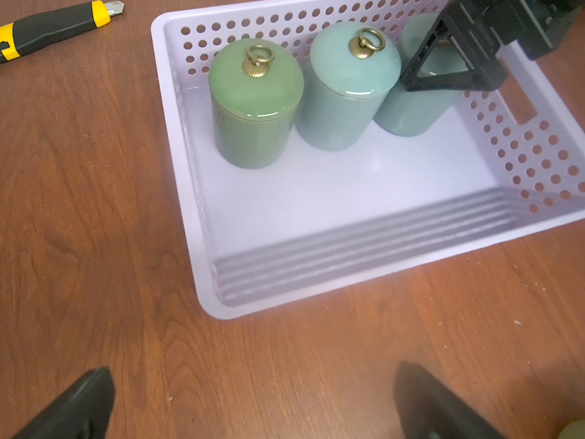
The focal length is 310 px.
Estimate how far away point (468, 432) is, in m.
0.065
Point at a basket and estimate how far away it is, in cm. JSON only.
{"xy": [368, 211], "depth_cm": 31.1}
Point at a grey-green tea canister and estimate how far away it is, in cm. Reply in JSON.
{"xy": [255, 76], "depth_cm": 24.5}
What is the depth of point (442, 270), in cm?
29.7
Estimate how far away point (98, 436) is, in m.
0.085
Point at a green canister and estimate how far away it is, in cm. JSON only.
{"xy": [407, 114], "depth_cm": 31.3}
